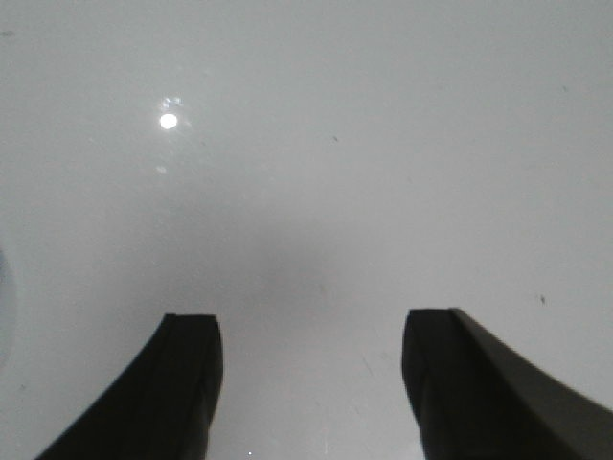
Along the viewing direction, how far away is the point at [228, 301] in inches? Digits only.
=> 12.7
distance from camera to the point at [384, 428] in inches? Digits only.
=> 11.9
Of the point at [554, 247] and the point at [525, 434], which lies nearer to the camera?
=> point at [525, 434]
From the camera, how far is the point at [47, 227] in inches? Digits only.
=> 13.2
